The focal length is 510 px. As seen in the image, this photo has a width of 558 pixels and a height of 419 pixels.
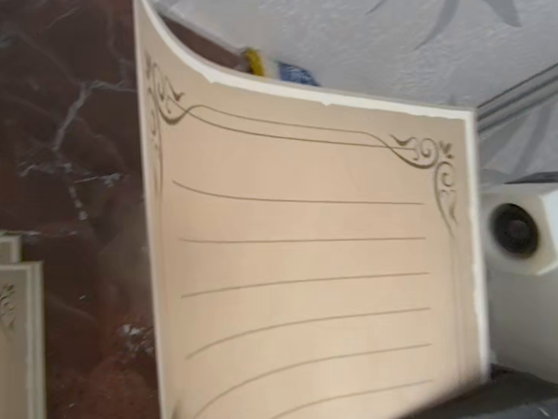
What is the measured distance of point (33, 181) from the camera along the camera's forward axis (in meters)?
0.363

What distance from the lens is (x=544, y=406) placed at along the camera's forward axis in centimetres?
20.4

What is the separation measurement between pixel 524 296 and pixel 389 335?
0.075 meters

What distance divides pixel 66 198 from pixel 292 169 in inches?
10.95

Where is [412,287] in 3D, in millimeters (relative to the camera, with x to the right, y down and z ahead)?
(46, 26, 199)

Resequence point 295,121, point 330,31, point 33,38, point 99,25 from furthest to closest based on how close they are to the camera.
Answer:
point 330,31
point 99,25
point 33,38
point 295,121

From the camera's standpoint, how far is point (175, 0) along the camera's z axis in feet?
1.986

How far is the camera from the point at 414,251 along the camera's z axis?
0.200 m

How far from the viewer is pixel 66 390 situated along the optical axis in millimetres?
329

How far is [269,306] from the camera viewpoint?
153 millimetres

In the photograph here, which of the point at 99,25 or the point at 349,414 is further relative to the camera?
the point at 99,25

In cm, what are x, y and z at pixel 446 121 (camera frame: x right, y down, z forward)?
(6.1, -3.2, 20.7)

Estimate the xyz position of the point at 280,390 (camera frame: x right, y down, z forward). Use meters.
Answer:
(-0.001, 0.050, 0.156)

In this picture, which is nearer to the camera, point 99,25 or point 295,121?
point 295,121

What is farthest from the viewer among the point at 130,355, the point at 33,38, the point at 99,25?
the point at 99,25

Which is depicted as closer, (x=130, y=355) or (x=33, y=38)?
(x=130, y=355)

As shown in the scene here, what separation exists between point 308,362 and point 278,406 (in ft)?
0.057

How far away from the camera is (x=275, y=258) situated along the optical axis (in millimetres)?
155

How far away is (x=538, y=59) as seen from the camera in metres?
0.896

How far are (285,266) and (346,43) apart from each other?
65.1 centimetres

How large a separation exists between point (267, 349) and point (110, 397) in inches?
9.79

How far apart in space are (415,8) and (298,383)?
0.667 metres

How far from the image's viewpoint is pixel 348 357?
0.589 ft
